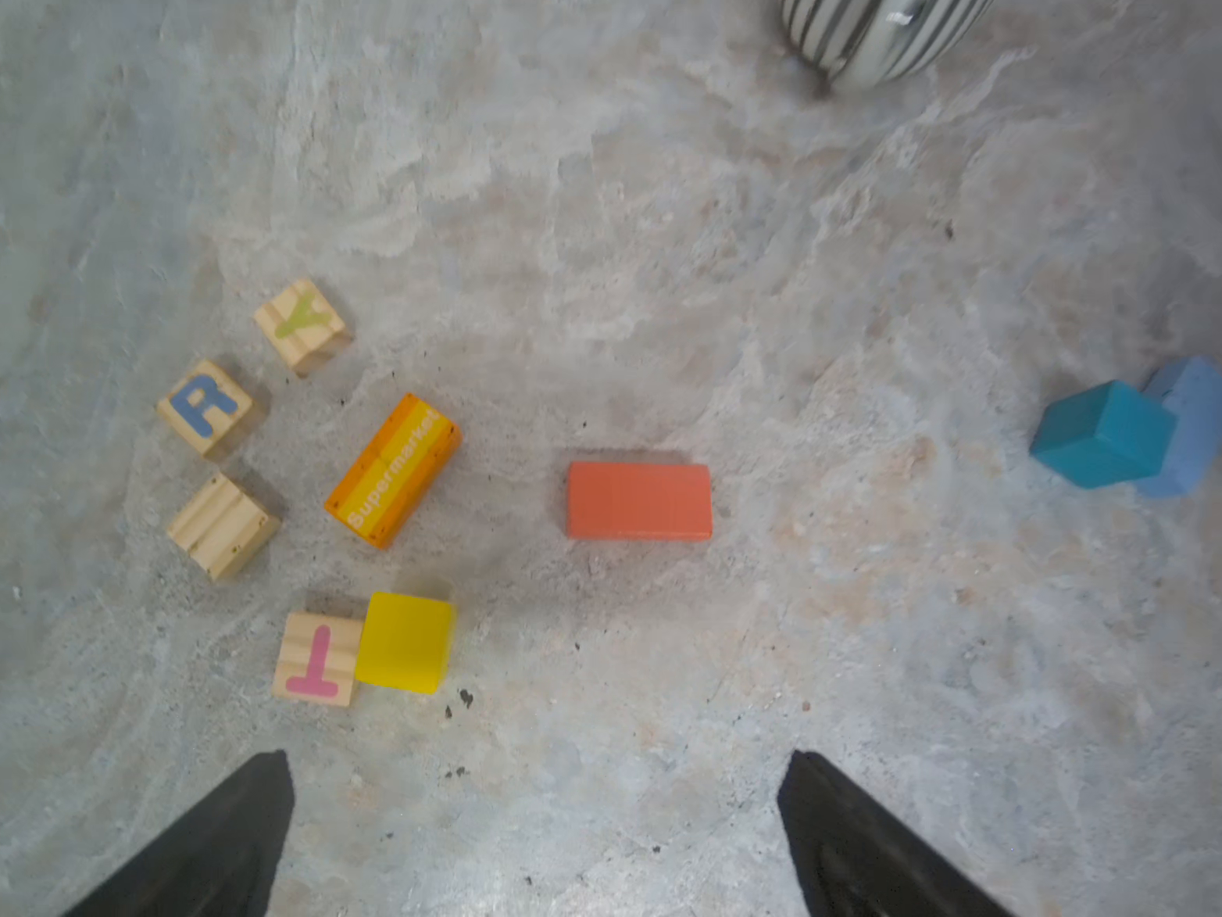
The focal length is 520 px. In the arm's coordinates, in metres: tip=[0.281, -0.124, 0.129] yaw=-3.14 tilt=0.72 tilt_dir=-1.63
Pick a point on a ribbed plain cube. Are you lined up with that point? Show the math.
Ribbed plain cube: pixel (224, 527)
Where the gripper would land, going straight down: (513, 695)
Error right in the image ~ -0.118 m
Error up in the image ~ 0.062 m
Image right, in the arm's axes = (cos(yaw), sin(yaw)) = (cos(-3.14), sin(-3.14)) = (-1.000, -0.002)
Image up, in the arm's axes = (-sin(yaw), cos(yaw)) = (0.002, -1.000)
Move = error right * image right + error up * image up = -0.118 * (-1.000, -0.002) + 0.062 * (0.002, -1.000) = (0.118, -0.062) m
New position = tip + move = (0.281, -0.124) + (0.118, -0.062) = (0.399, -0.186) m
Distance to move = sqrt(0.118**2 + (-0.062)**2) = 0.133 m
Lined up (within 0.02 m)? 0.133 >= 0.02, so no
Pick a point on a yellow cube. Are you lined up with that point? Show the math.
Yellow cube: pixel (403, 653)
Where the gripper would land, going straight down: (513, 695)
Error right in the image ~ -0.041 m
Error up in the image ~ 0.016 m
Image right, in the arm's axes = (cos(yaw), sin(yaw)) = (cos(-3.14), sin(-3.14)) = (-1.000, -0.002)
Image up, in the arm's axes = (-sin(yaw), cos(yaw)) = (0.002, -1.000)
Move = error right * image right + error up * image up = -0.041 * (-1.000, -0.002) + 0.016 * (0.002, -1.000) = (0.041, -0.016) m
New position = tip + move = (0.281, -0.124) + (0.041, -0.016) = (0.322, -0.140) m
Distance to move = sqrt(0.041**2 + (-0.016)**2) = 0.044 m
Lined up (within 0.02 m)? 0.044 >= 0.02, so no
